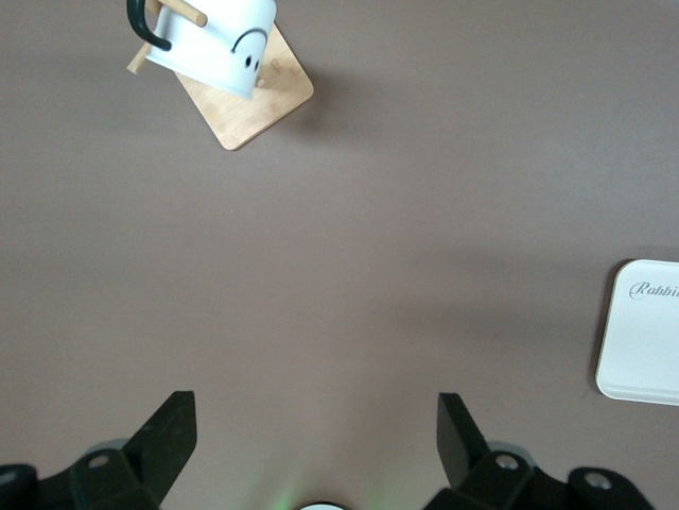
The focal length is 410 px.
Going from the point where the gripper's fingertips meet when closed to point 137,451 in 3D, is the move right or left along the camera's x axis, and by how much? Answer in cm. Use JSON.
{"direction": "left", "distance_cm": 4.7}

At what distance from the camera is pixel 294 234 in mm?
633

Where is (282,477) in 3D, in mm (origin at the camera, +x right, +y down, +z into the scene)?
(-104, 376, 705)

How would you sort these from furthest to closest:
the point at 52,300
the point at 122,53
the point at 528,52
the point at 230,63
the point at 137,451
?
the point at 52,300 > the point at 122,53 > the point at 528,52 > the point at 230,63 > the point at 137,451

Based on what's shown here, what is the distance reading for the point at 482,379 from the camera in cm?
65.2

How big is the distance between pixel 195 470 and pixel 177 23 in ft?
2.276

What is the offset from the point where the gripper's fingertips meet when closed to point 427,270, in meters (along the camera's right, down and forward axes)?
(0.139, -0.046, 0.464)

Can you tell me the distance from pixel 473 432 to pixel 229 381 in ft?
2.046

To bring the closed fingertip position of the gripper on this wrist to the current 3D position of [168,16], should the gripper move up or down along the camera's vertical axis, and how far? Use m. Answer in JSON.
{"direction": "up", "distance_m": 0.245}

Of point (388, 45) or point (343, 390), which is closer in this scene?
point (388, 45)

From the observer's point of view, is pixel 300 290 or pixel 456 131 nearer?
pixel 456 131

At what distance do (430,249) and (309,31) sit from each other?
36.0 cm

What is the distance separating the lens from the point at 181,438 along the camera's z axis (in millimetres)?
139

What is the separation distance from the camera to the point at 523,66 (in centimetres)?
57.1

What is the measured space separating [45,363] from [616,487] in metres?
0.844

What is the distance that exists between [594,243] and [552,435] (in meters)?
0.314

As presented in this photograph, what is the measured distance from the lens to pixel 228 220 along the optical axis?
0.636m

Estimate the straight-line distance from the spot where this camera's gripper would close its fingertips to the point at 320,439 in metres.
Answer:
0.577

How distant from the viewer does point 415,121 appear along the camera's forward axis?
59.4 centimetres

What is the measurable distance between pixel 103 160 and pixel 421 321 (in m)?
0.554

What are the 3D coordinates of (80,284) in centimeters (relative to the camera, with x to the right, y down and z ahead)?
(-43.2, 4.1, 67.0)

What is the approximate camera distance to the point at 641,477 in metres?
0.661

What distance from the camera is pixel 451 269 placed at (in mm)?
626

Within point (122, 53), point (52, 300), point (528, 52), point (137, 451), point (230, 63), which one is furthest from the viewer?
point (52, 300)

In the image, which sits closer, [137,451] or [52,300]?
[137,451]

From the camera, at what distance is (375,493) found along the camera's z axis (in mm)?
699

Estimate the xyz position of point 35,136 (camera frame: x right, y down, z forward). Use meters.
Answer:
(-0.479, -0.191, 0.634)
